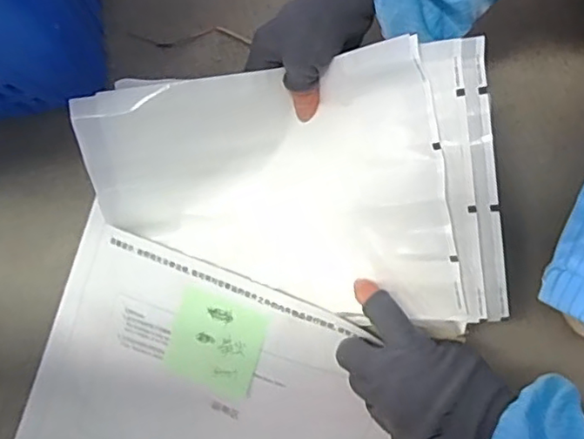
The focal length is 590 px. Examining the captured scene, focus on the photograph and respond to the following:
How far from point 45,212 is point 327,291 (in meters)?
0.270

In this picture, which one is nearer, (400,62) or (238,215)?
(400,62)

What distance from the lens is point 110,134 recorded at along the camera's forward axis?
18.03 inches

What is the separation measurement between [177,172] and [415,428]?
26.1cm

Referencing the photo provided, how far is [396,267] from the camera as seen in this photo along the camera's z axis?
0.431 metres

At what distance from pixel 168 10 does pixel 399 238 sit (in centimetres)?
31.9

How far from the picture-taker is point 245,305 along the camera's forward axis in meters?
0.477

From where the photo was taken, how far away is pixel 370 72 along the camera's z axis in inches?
16.27

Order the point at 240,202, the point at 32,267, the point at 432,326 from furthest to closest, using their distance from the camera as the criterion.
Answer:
the point at 32,267 → the point at 240,202 → the point at 432,326

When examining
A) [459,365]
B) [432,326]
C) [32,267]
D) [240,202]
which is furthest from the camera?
[32,267]

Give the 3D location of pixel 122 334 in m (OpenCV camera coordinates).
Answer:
(-0.140, 0.094, 0.505)

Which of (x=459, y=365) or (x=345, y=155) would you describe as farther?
(x=345, y=155)

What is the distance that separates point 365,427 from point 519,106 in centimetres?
32.3

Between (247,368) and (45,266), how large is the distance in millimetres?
211

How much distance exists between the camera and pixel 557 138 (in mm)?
548

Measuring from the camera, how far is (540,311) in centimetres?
53.2

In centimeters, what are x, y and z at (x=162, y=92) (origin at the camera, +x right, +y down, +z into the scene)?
(-9.8, -9.7, 45.0)

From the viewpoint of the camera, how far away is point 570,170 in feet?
1.780

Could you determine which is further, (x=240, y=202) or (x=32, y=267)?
(x=32, y=267)

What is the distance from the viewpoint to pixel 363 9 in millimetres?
404

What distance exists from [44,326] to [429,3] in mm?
422

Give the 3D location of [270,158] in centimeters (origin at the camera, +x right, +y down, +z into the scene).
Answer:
(-1.7, -5.0, 48.3)

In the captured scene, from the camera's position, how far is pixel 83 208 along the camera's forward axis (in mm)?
552
